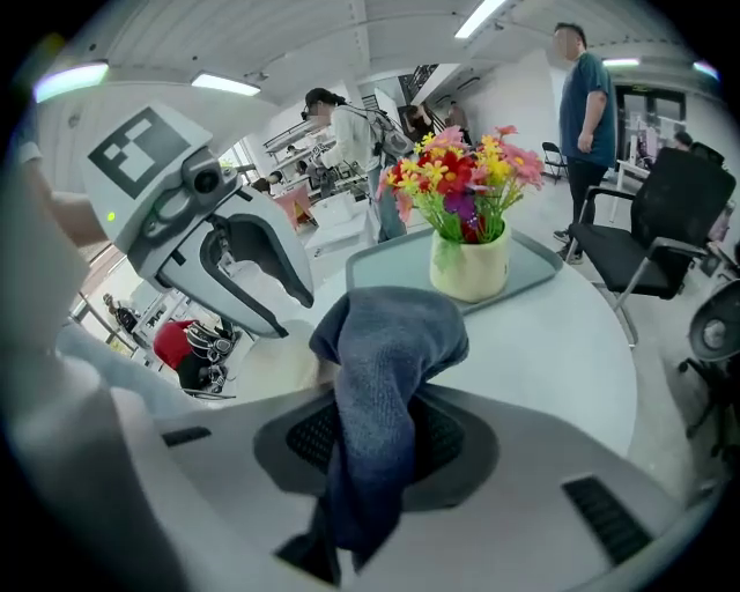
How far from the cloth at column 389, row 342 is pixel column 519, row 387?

Straight line: 148 millimeters.

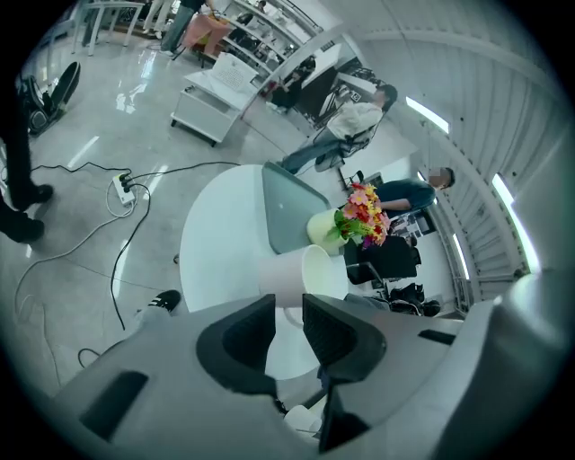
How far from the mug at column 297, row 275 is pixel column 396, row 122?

Straight line: 5387 millimeters.

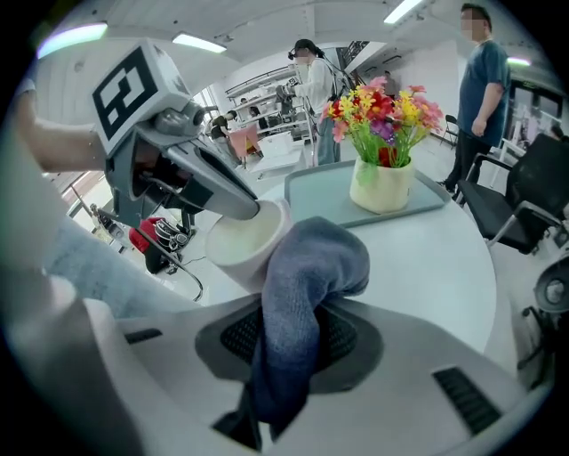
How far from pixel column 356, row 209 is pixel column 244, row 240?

Straight line: 190 millimeters.

